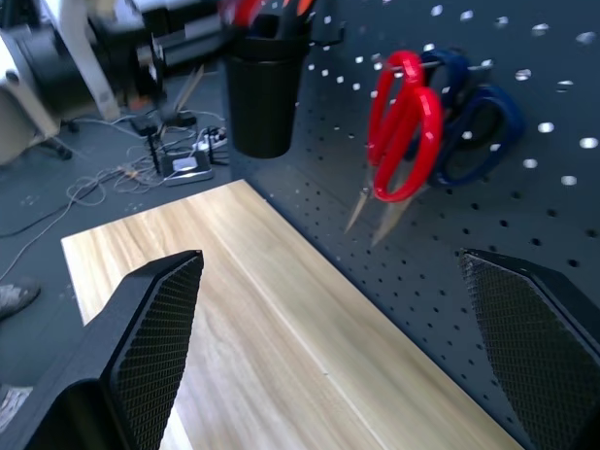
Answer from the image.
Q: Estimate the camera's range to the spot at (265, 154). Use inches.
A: roughly 14.6 inches
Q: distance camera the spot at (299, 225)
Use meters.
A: roughly 0.547 meters
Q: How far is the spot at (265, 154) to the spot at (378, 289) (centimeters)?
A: roughly 19.3 centimeters
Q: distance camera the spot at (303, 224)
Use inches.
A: roughly 21.0 inches
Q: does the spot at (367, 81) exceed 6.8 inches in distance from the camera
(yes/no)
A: yes
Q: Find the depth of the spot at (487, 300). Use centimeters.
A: roughly 9.2 centimeters
